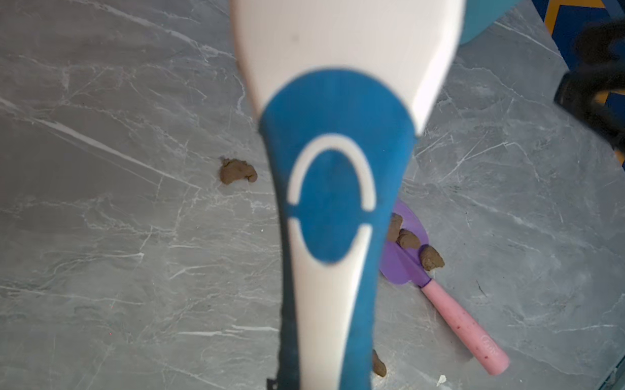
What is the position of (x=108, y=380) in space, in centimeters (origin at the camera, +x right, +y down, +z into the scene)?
(-14.8, 12.7, 24.5)

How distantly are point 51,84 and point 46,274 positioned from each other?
0.147 metres

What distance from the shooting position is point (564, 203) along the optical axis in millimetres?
465

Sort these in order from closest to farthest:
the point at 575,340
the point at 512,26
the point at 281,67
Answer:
the point at 281,67 → the point at 575,340 → the point at 512,26

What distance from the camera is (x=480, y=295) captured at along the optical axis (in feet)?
1.227

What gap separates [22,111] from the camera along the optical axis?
28.0cm

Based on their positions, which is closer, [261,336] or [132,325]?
[132,325]

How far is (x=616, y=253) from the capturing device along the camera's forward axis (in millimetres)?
473

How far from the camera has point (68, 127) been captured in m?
0.287

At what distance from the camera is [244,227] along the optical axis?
0.310 m

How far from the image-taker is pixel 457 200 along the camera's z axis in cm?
40.2

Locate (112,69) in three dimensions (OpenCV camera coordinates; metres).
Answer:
(-0.176, -0.103, 0.313)

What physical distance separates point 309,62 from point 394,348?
326mm

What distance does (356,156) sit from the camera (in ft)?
0.173

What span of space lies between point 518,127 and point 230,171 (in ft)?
1.328

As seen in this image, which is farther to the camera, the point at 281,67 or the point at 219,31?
the point at 219,31

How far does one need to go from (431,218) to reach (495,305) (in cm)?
11.9

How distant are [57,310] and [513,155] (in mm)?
519

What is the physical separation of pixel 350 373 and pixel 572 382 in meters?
0.479

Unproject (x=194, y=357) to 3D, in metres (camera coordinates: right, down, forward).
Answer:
(-0.093, 0.121, 0.267)

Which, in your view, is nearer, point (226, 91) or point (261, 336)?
point (261, 336)

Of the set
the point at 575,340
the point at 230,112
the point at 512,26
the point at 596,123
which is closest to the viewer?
the point at 596,123

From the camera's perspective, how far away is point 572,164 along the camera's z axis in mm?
495
